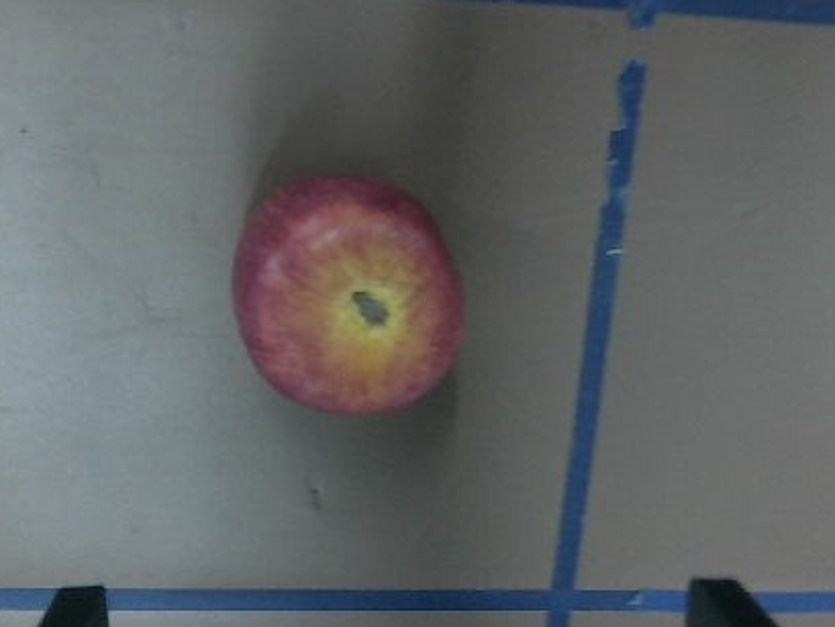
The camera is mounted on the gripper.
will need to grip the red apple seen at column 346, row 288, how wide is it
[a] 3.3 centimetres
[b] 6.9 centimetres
b
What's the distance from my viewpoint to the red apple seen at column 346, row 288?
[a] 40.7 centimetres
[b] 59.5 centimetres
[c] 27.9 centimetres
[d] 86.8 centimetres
c
